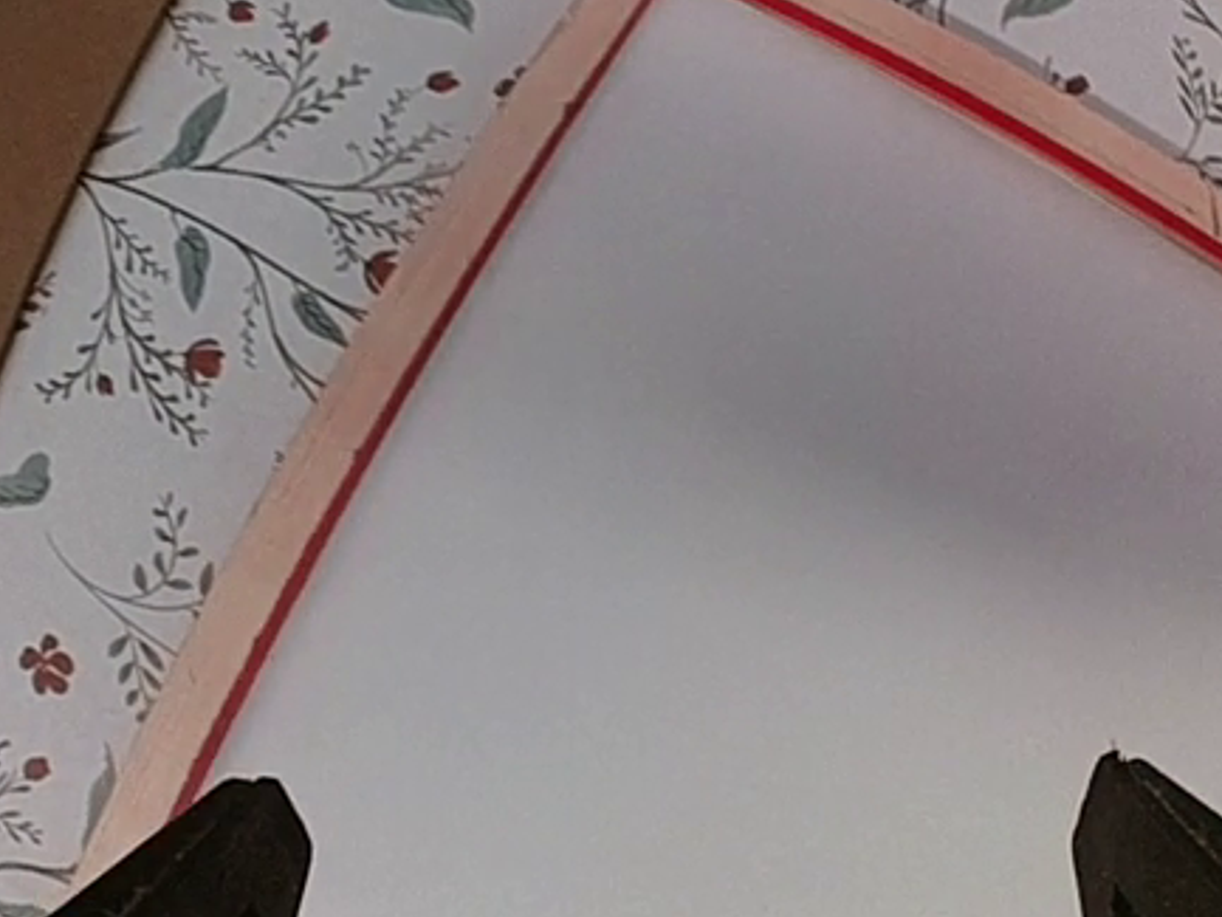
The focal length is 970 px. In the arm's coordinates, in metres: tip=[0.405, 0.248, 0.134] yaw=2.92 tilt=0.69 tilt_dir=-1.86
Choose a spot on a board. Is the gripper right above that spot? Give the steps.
Board: pixel (831, 444)
Where the gripper would land: (653, 703)
Offset right in the image ≈ 0.045 m
Offset up in the image ≈ 0.060 m
Image right, in the arm's axes = (cos(yaw), sin(yaw)) = (cos(2.92), sin(2.92)) = (-0.976, 0.220)
Image up, in the arm's axes = (-sin(yaw), cos(yaw)) = (-0.220, -0.976)
Move = offset right × image right + offset up × image up = 0.045 × (-0.976, 0.220) + 0.060 × (-0.220, -0.976) = (-0.057, -0.049) m
Goal = tip + move = (0.405, 0.248) + (-0.057, -0.049) = (0.348, 0.199) m
Distance to move = √((-0.057)² + (-0.049)²) = 0.075 m
Lined up (within 0.02 m)? 0.075 ≥ 0.02, so no
